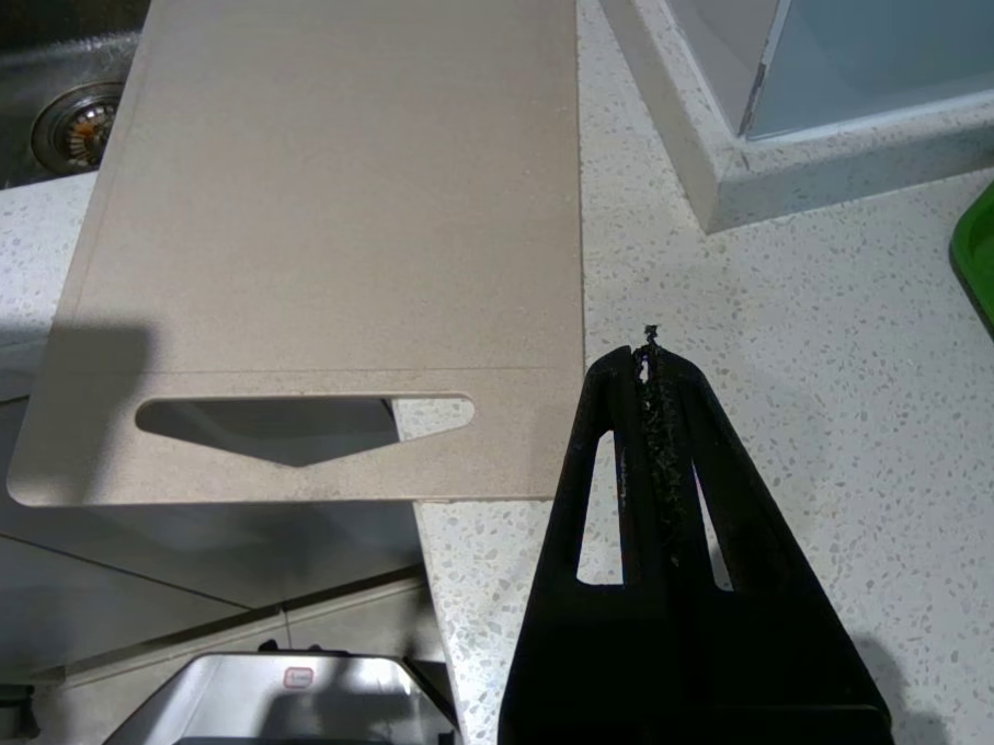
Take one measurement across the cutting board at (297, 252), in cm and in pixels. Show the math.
True span ≈ 25.1 cm
Edge pixels: (76, 252), (580, 252)
Apparent span = 580 - 76 = 504 px
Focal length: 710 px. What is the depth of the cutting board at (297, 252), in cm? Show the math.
Depth = focal length · true span / apparent span = 710 · 25.1 / 504 = 35.4 cm
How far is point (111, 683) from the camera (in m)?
1.121
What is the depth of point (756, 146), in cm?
32.9
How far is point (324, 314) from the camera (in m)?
0.338
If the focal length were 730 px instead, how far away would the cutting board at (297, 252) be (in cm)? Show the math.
Depth = focal length · true span / apparent span = 730 · 25.1 / 504 = 36.4 cm
